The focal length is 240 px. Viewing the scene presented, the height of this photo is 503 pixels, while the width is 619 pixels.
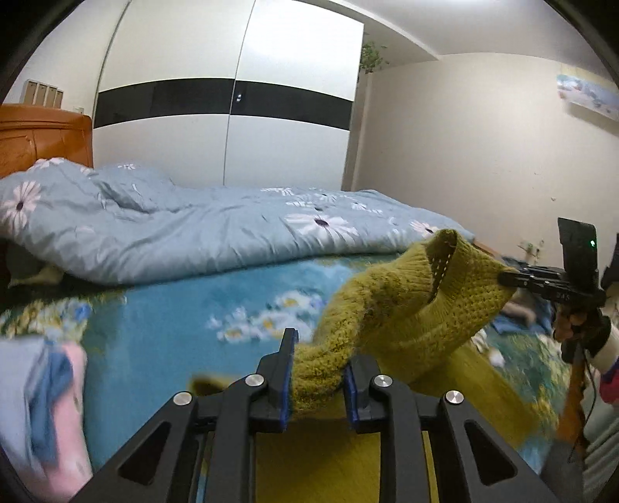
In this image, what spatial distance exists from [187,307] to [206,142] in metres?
1.480

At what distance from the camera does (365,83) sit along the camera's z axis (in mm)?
2833

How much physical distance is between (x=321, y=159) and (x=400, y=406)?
2.041 metres

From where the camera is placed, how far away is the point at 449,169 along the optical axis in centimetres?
209.5

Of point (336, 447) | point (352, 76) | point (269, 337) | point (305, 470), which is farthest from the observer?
point (352, 76)

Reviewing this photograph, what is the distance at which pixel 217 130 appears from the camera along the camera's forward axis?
1.380 metres

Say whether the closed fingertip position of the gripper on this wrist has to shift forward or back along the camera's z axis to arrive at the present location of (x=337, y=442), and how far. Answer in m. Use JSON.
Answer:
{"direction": "forward", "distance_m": 0.088}

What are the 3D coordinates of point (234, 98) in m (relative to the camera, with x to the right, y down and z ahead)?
(-0.567, -1.255, 1.306)

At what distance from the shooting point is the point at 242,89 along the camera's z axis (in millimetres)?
1296

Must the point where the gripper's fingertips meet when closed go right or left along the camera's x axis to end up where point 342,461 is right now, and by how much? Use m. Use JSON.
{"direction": "right", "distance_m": 0.032}

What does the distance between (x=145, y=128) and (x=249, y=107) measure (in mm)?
781

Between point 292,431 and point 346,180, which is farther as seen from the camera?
point 346,180

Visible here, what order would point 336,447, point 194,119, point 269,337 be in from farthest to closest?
point 194,119 → point 269,337 → point 336,447

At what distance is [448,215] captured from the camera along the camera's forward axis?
2232 millimetres

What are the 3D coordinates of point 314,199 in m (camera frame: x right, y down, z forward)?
(0.005, -0.345, 1.102)

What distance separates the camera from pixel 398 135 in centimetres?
262.6

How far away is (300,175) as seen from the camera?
1.838m

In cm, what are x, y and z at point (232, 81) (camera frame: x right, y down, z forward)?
(-58.3, -137.6, 122.4)

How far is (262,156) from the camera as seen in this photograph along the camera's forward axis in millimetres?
1630

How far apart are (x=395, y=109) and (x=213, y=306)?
11.073 ft

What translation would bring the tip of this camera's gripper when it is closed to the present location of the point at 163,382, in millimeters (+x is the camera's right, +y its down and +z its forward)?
(-213, 122, 131)

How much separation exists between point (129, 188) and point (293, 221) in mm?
657

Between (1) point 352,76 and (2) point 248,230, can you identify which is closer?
(2) point 248,230

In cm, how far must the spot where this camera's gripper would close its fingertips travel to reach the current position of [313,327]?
30.2

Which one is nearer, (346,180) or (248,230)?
(248,230)

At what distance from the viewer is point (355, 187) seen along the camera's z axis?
11.918 ft

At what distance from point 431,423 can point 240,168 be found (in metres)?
1.841
